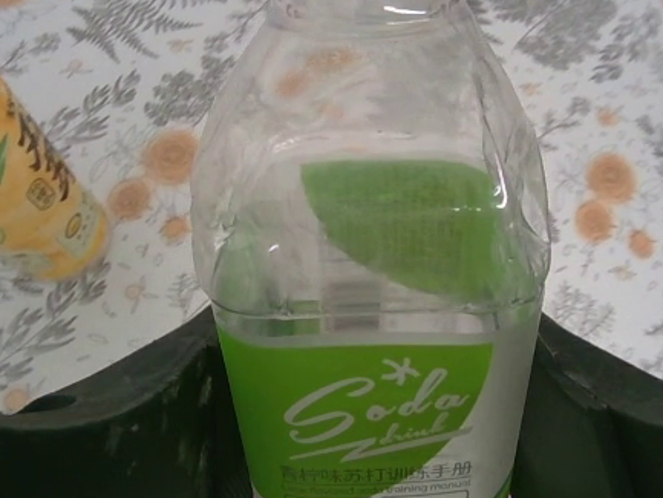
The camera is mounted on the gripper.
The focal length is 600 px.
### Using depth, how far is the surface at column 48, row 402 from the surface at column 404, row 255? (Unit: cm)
~4.9 cm

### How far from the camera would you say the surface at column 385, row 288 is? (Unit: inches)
~3.3 in

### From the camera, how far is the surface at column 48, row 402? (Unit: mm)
~78 mm

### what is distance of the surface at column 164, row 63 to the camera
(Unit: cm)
~45.0 cm

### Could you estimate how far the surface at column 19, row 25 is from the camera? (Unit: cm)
~45.1 cm

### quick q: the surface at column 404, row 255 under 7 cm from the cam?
no

